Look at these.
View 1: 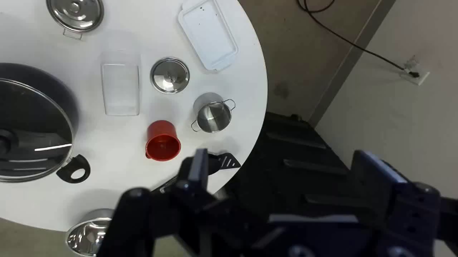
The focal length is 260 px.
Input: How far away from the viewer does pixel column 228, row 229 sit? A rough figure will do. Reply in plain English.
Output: Somewhere near 85 mm.
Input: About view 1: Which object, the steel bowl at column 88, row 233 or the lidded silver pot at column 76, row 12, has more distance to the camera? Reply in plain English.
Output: the steel bowl
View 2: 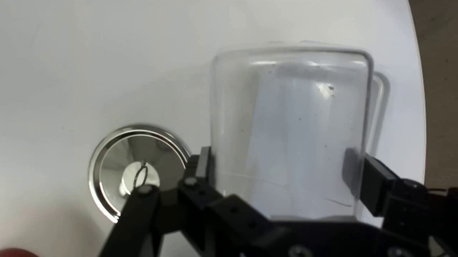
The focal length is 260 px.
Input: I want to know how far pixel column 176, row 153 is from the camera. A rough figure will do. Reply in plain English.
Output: Maybe 235 mm.
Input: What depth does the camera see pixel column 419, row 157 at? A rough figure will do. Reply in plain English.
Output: Roughly 219 mm.
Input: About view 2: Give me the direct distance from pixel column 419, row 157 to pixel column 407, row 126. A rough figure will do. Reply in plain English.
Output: Straight line: 28 mm.
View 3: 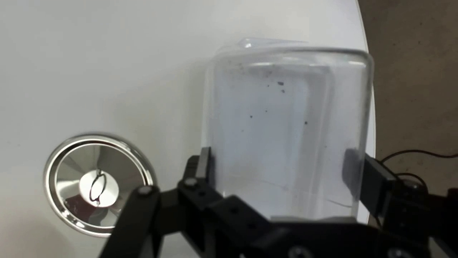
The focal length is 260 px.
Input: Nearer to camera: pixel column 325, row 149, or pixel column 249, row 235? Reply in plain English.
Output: Pixel column 249, row 235, it seems.
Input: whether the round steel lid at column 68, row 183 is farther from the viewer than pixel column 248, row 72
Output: Yes.
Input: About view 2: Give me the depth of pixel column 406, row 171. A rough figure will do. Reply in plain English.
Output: 221 mm.
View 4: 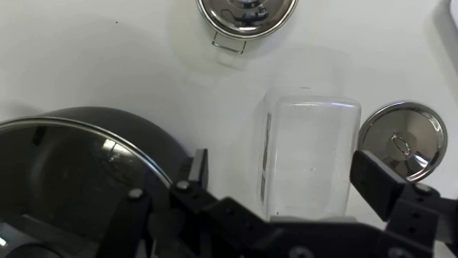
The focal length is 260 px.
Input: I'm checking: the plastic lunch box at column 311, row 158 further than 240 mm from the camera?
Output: Yes.
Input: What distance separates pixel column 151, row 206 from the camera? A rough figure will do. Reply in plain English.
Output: It's about 103 mm away.
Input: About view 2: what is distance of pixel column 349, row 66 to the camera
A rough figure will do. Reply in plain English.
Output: 181 mm or so.
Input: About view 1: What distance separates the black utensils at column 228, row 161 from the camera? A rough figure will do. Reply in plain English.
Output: I'd estimate 816 mm.
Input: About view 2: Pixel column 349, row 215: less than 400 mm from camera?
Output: Yes.
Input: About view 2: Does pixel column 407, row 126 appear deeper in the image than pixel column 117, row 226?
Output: Yes.
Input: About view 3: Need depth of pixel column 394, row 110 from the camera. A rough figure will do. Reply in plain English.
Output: That's 911 mm.
